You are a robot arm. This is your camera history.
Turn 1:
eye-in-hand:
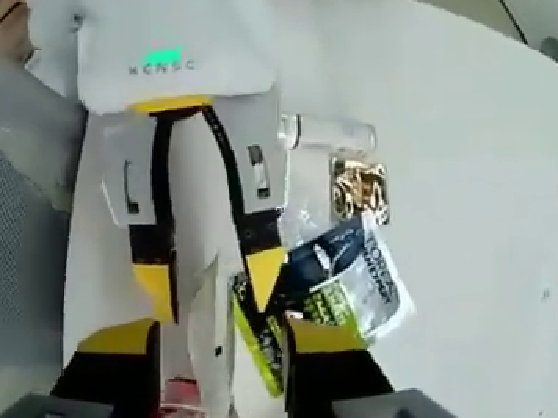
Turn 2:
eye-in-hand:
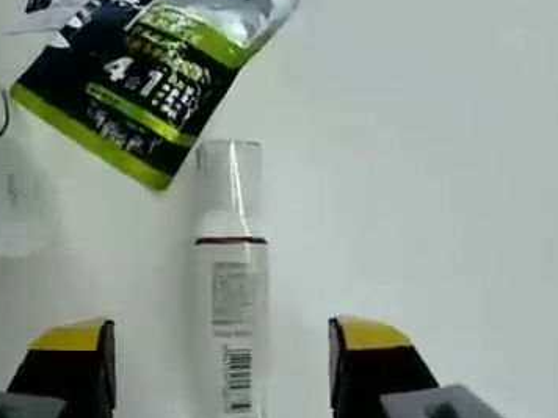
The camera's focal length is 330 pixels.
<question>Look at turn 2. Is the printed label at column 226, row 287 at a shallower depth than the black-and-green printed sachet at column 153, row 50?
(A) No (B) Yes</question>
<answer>B</answer>
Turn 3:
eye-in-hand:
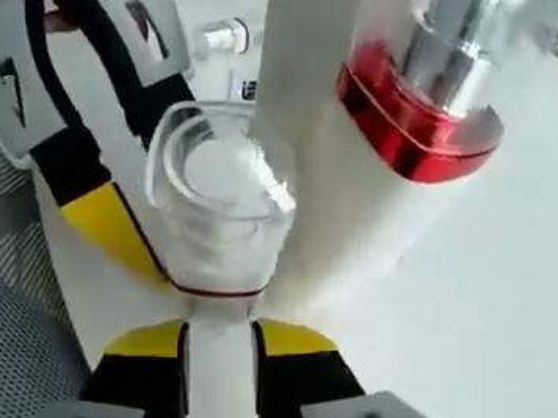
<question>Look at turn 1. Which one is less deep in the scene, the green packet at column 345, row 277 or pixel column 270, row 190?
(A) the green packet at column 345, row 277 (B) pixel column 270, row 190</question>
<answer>B</answer>
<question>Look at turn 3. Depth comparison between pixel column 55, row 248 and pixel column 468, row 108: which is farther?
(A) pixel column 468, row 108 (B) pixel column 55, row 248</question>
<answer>B</answer>
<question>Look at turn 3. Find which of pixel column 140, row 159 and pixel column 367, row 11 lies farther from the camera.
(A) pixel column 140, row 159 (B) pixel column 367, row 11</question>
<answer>A</answer>
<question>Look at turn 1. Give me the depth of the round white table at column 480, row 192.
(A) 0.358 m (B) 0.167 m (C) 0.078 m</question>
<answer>A</answer>
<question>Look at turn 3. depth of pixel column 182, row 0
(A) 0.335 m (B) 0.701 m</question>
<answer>A</answer>
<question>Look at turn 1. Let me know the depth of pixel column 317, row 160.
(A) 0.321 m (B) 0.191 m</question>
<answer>A</answer>
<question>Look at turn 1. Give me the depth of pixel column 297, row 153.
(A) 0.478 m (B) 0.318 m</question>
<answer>B</answer>
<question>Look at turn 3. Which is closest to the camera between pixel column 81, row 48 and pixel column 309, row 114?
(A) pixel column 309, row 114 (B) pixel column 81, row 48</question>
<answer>A</answer>
